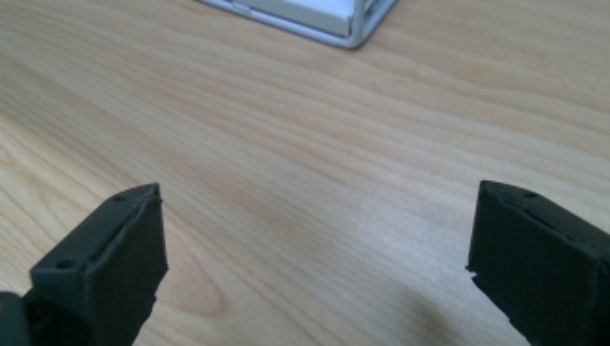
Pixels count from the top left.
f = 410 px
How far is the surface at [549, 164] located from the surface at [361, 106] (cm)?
around 6.8 cm
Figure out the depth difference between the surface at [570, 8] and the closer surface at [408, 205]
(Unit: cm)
around 5.4 cm
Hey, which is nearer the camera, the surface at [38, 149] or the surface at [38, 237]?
the surface at [38, 237]
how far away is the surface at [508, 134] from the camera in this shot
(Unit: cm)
around 15.0 cm
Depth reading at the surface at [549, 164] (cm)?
around 14.2 cm
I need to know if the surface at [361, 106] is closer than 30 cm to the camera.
yes
